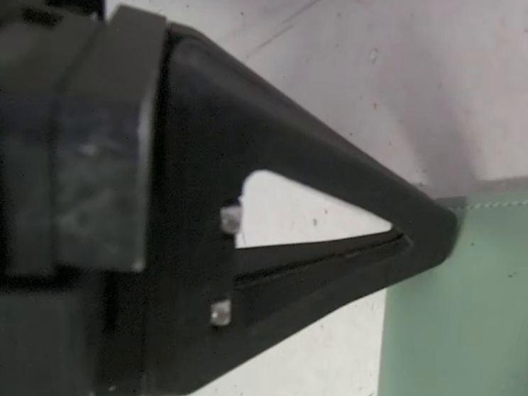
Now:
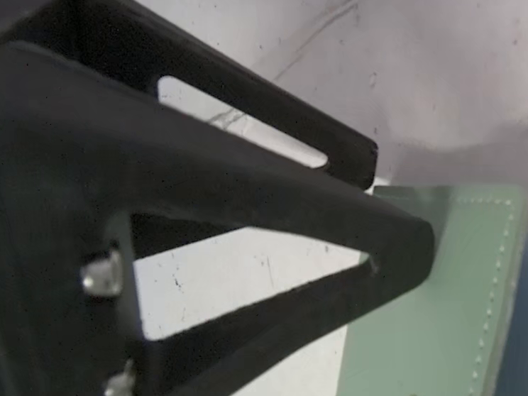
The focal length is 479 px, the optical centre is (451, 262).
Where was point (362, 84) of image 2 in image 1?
[361, 58]
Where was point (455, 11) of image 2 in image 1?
out of view
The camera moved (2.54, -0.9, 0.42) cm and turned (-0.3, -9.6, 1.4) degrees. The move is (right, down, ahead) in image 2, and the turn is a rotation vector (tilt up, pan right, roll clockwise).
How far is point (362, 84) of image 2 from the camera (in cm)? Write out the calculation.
In image 1: (361, 58)
Lens distortion: small, but non-square pixels can throw off triangulation
Estimated depth ≈ 16.1 cm
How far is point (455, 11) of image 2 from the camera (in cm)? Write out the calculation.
In image 1: out of view, so can't triangulate
Estimated depth ≈ 13.7 cm
